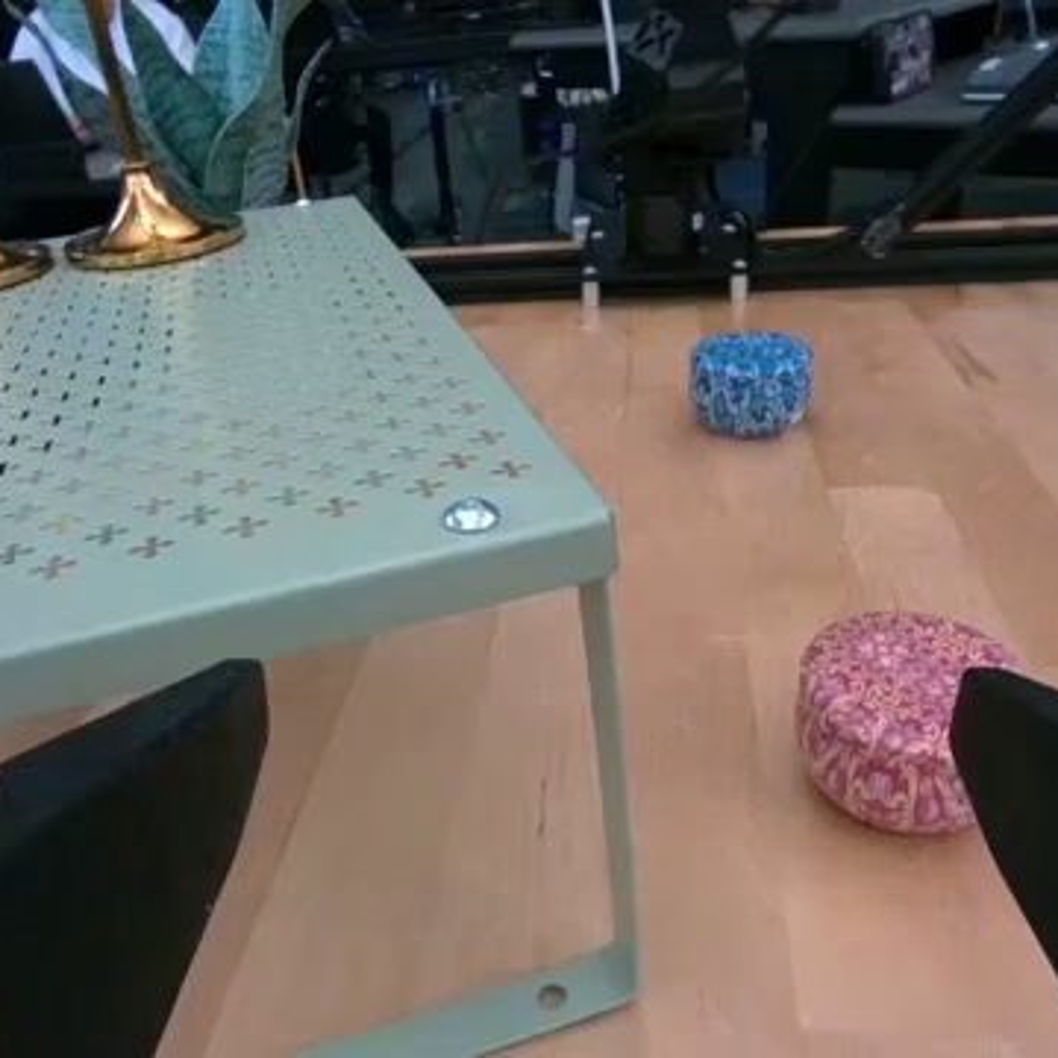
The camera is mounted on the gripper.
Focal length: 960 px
From the image, the width of the round blue patterned dish at (753,362) is estimated at 59 mm.
The round blue patterned dish at (753,362) sits 486 mm from the camera.
